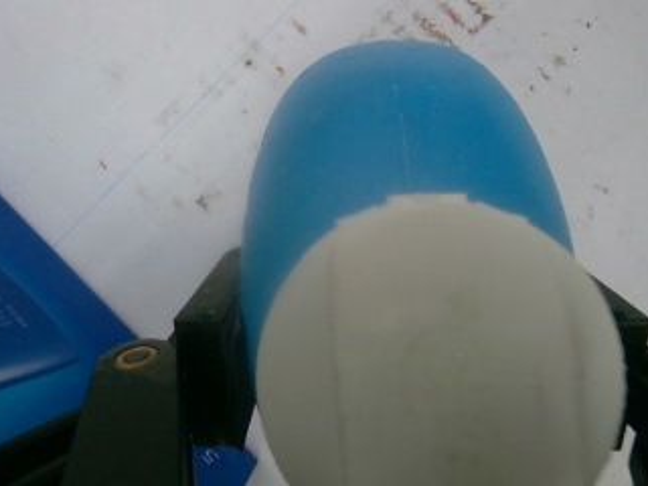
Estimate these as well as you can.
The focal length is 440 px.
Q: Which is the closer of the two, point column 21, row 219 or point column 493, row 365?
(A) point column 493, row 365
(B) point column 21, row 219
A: (A) point column 493, row 365
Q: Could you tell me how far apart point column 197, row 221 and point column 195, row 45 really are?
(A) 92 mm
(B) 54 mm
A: (A) 92 mm
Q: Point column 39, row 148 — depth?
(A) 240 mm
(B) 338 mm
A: (A) 240 mm
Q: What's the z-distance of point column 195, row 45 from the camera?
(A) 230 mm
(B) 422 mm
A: (A) 230 mm
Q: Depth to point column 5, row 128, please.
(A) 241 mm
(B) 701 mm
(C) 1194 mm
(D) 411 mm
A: (A) 241 mm
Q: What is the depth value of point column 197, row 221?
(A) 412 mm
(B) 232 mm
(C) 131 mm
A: (B) 232 mm
